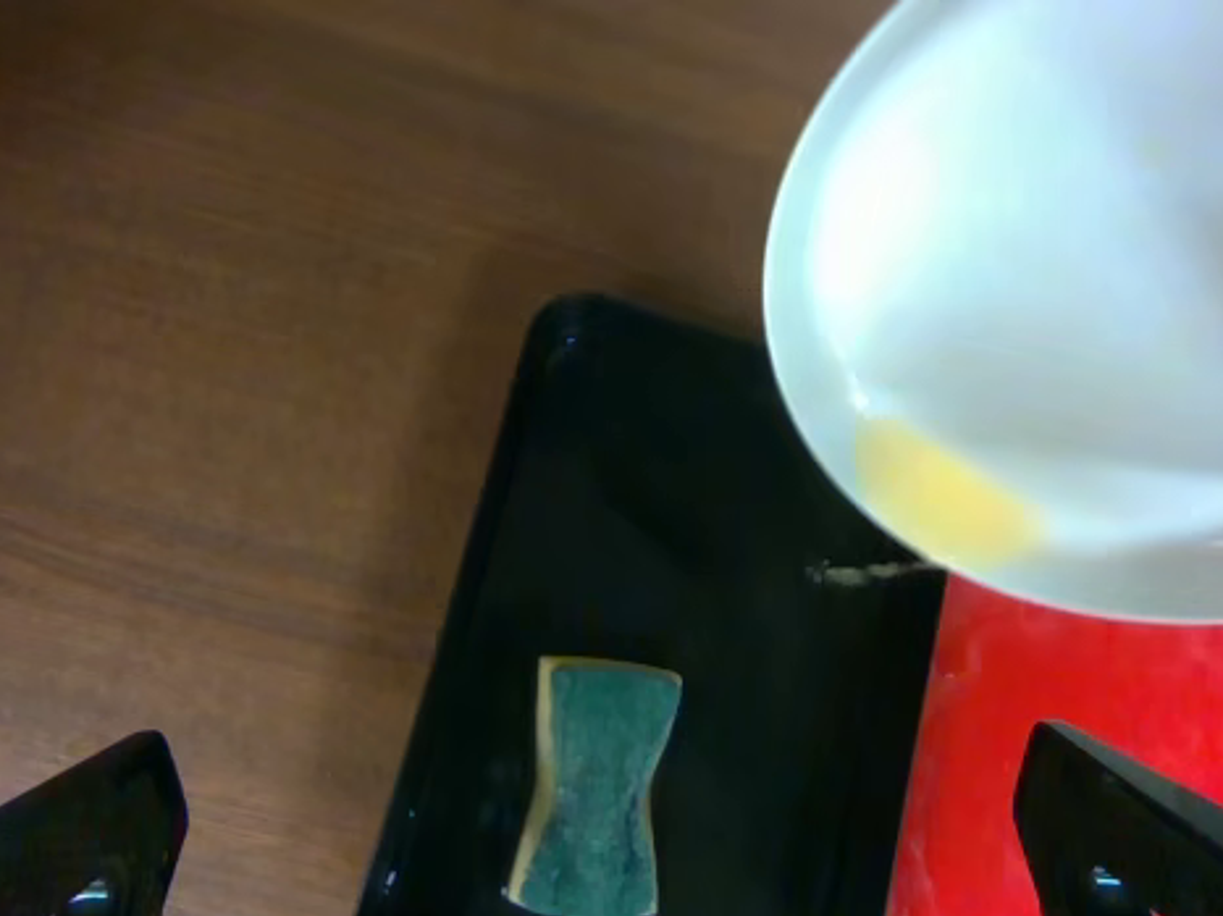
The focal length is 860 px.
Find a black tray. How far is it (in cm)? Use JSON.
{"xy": [665, 520], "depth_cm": 36.5}
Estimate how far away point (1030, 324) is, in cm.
21.5
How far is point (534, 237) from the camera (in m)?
0.385
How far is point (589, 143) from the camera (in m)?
0.398
